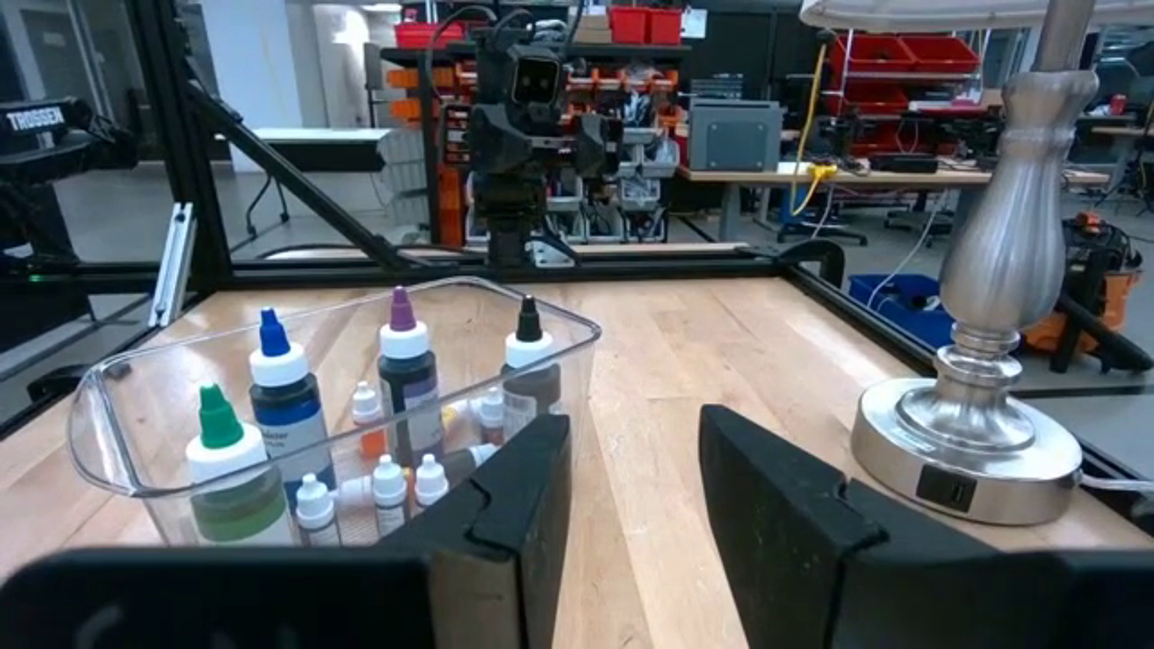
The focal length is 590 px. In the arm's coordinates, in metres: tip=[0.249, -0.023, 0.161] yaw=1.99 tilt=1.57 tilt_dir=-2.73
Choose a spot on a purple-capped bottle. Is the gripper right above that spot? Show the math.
Purple-capped bottle: pixel (406, 366)
Where the gripper would land: below the image
Offset right in the image ≈ -0.104 m
Offset up in the image ≈ 0.195 m
Image right, in the arm's axes = (cos(yaw), sin(yaw)) = (cos(1.99), sin(1.99)) = (-0.407, 0.913)
Image up, in the arm's axes = (-sin(yaw), cos(yaw)) = (-0.913, -0.407)
Move = offset right · image right + offset up · image up = -0.104 · (-0.407, 0.913) + 0.195 · (-0.913, -0.407) = (-0.136, -0.174) m
Target = tip + move = (0.249, -0.023) + (-0.136, -0.174) = (0.113, -0.197) m
Distance to move = √((-0.136)² + (-0.174)²) = 0.221 m
Lined up (within 0.02 m)? 0.221 ≥ 0.02, so no
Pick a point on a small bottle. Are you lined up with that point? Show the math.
Small bottle: pixel (314, 498)
Where the gripper would land: below the image
Offset right in the image ≈ -0.124 m
Offset up in the image ≈ 0.113 m
Image right, in the arm's axes = (cos(yaw), sin(yaw)) = (cos(1.99), sin(1.99)) = (-0.407, 0.913)
Image up, in the arm's axes = (-sin(yaw), cos(yaw)) = (-0.913, -0.407)
Move = offset right · image right + offset up · image up = -0.124 · (-0.407, 0.913) + 0.113 · (-0.913, -0.407) = (-0.053, -0.159) m
Target = tip + move = (0.249, -0.023) + (-0.053, -0.159) = (0.196, -0.182) m
Distance to move = √((-0.053)² + (-0.159)²) = 0.168 m
Lined up (within 0.02 m)? 0.168 ≥ 0.02, so no
